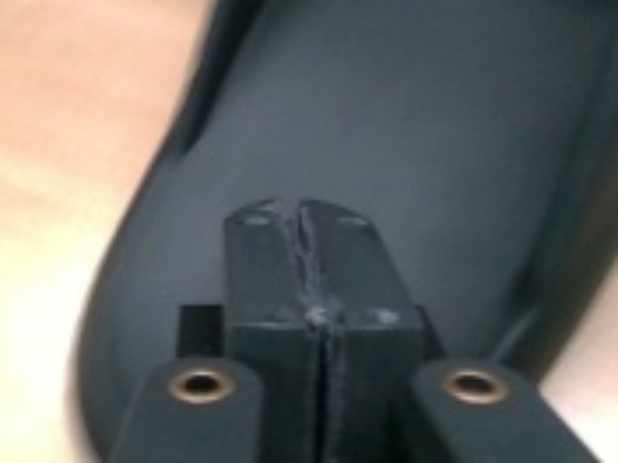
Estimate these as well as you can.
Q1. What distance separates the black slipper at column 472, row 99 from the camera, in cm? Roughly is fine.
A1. 18 cm.

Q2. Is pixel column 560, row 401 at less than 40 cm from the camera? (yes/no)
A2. Yes.

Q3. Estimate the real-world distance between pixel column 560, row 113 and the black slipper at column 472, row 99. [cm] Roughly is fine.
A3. 2 cm.

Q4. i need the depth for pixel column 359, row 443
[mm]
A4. 78 mm.

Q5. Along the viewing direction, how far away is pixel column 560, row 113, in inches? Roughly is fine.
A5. 7 in.

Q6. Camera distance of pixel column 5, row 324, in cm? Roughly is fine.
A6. 18 cm.

